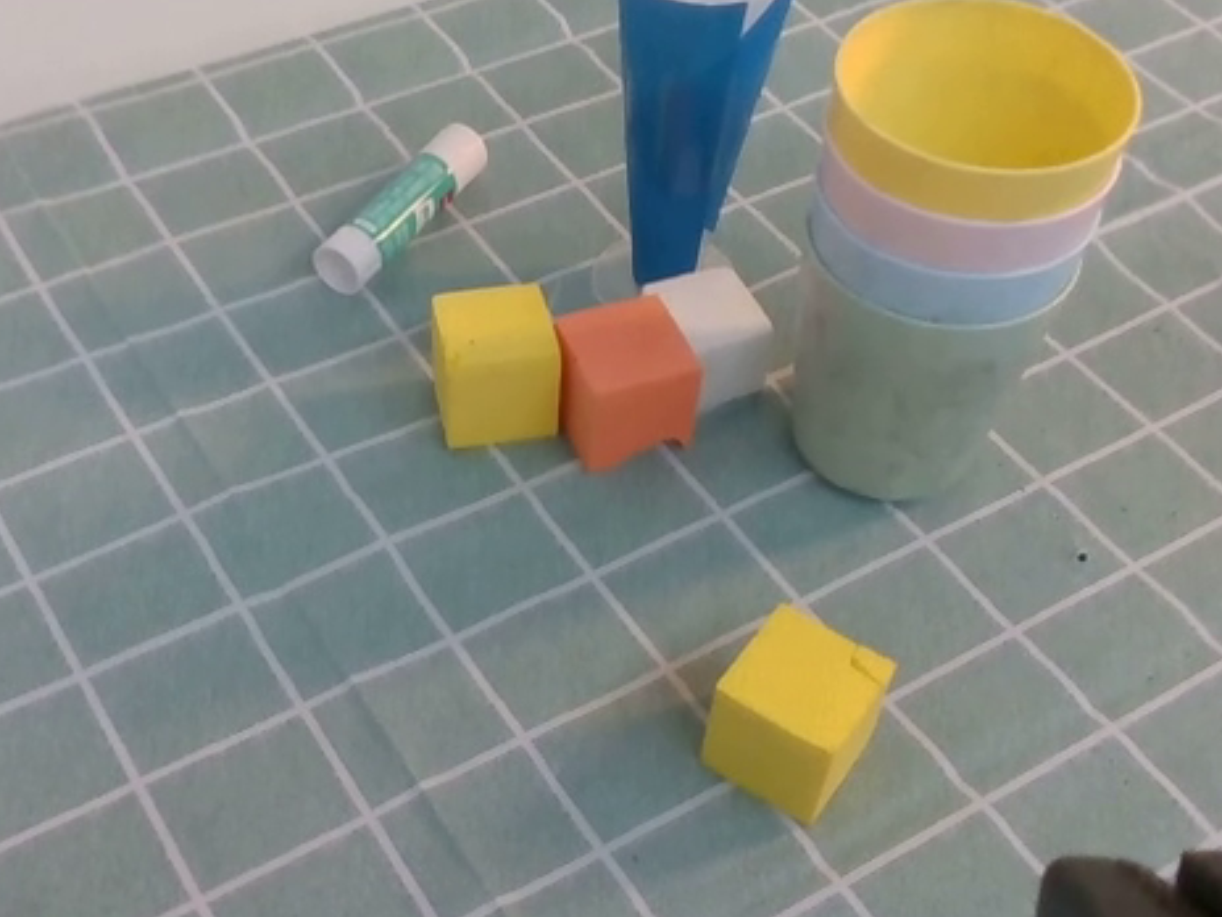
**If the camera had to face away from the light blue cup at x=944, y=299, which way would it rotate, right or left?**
left

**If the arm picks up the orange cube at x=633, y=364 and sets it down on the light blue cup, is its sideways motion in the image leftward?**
no

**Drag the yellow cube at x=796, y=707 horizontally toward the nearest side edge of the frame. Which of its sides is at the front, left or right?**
right

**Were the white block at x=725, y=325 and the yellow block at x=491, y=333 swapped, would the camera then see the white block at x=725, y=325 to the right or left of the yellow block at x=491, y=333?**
left

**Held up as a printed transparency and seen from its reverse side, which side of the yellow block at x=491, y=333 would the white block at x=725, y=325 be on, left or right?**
left

